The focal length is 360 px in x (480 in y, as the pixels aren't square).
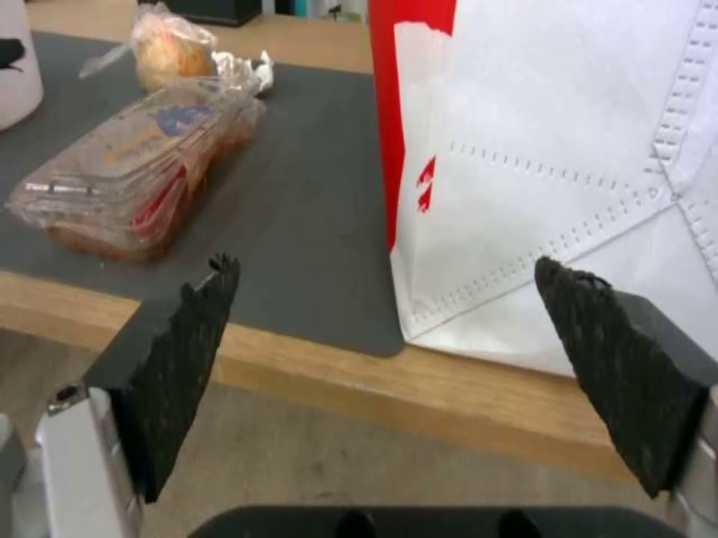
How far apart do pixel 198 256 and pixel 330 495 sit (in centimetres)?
78.5

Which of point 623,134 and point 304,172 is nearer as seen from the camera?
point 623,134

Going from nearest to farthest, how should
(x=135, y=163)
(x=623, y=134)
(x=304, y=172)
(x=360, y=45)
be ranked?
(x=623, y=134) → (x=135, y=163) → (x=304, y=172) → (x=360, y=45)

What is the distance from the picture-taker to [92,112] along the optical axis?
406 millimetres

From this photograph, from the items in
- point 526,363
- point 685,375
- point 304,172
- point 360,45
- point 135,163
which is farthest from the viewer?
point 360,45

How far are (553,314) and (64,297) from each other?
288 mm

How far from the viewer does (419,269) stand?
8.17 inches

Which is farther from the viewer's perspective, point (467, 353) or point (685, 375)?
point (467, 353)

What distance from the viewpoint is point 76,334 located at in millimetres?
236

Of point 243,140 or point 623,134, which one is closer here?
point 623,134

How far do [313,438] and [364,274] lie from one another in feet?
2.704

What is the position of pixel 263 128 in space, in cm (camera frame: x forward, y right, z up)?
(40.6, -10.8, 11.8)

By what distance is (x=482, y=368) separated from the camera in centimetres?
21.7

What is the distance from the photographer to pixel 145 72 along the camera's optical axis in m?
0.428

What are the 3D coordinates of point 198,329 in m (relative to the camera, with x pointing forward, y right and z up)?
(0.097, -0.043, -0.012)

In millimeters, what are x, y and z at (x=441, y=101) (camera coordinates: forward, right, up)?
(171, 38, 59)

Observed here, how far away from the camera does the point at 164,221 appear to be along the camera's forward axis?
0.257m

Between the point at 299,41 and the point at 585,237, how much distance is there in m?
0.586

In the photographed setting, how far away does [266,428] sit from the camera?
1012mm

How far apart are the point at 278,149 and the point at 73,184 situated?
0.577ft

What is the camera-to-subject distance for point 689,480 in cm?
7.4

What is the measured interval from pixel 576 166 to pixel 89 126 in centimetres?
45.3

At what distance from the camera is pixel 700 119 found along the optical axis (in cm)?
13.9
